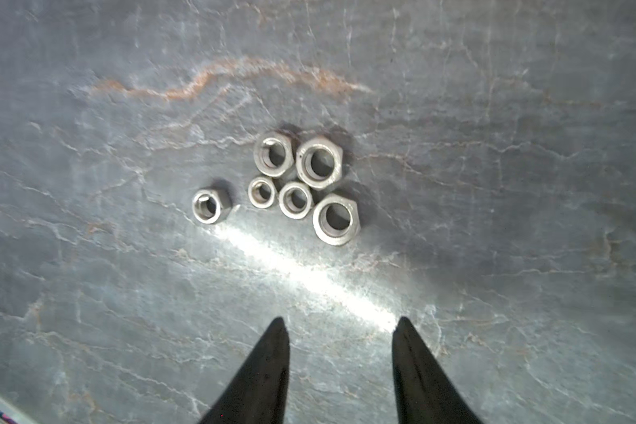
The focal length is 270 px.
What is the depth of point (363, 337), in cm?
15.1
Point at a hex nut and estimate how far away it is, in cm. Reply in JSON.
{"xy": [210, 199], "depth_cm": 15.9}
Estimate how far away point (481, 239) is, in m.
0.14
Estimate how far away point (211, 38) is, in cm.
15.2
